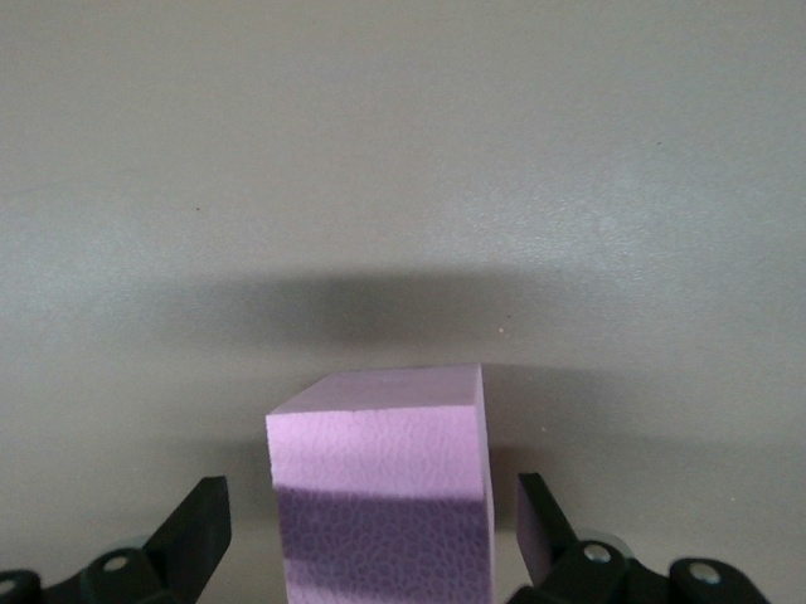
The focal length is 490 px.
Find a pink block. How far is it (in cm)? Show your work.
Pixel: (379, 452)
Edge pixels: (278, 495), (488, 483)
Apparent span = sqrt((488 - 278)^2 + (495 - 483)^2) = 210 px
Actual span ≈ 6.1 cm
Depth = focal length * actual span / apparent span = 490 * 6.1 / 210 = 14.2 cm
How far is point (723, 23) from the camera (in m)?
0.17
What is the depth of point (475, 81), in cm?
18.4
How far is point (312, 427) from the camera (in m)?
0.14
